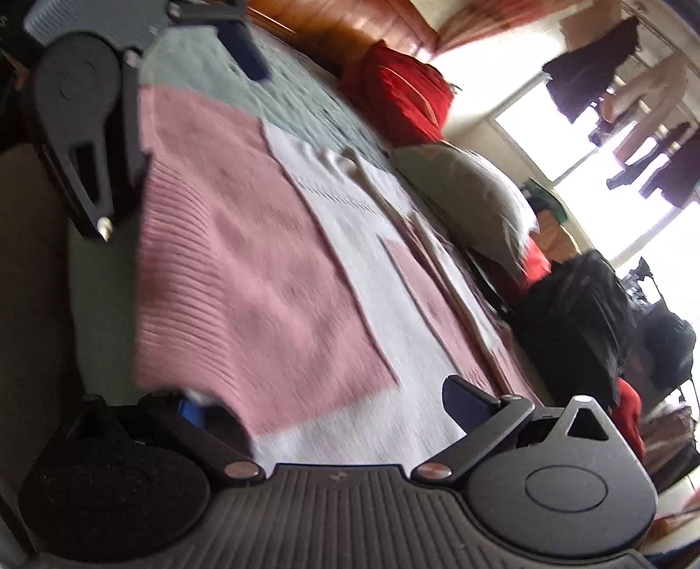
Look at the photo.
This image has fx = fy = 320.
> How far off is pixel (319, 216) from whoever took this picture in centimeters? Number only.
27.0
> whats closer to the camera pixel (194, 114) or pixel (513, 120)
pixel (194, 114)
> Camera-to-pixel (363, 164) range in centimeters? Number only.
44.1
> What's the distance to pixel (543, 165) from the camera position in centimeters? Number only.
205.1
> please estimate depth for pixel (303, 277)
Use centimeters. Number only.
20.7
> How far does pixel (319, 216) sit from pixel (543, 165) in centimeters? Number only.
262.3
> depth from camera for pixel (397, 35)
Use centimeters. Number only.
117.1
